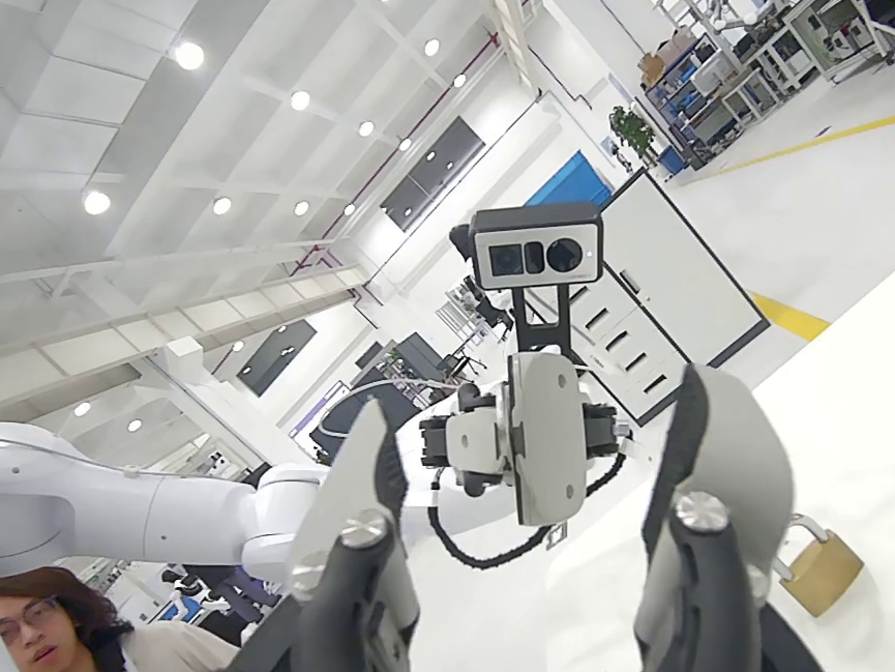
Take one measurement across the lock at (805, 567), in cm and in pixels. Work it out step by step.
Physical size ≈ 4.2 cm
Endpoints: (785, 588), (837, 536)
Apparent size = √((837 - 785)² + (588 - 536)²) = 74 px
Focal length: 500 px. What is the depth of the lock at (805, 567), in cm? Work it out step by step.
Depth = focal length × physical size / apparent size = 500 × 4.2 / 74 = 28.4 cm
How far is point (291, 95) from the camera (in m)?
4.124
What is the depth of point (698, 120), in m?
5.246
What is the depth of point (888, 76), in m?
3.498
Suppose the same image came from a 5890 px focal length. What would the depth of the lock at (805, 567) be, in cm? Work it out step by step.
Depth = focal length × physical size / apparent size = 5890 × 4.2 / 74 = 334.3 cm
